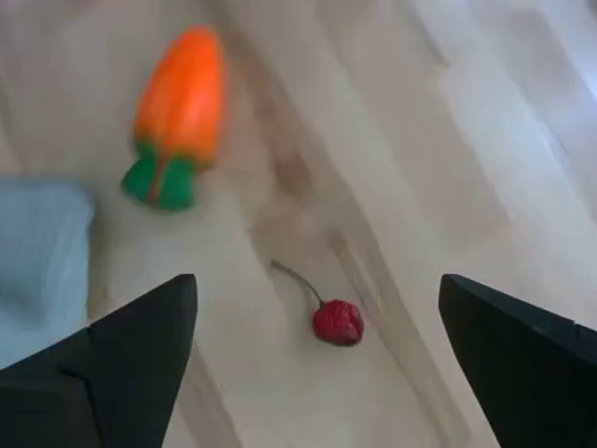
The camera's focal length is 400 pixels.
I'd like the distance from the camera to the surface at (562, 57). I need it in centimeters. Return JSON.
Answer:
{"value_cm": 24.3}
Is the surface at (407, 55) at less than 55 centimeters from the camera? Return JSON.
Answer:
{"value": true}
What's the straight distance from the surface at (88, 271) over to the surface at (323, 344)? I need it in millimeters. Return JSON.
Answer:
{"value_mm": 113}
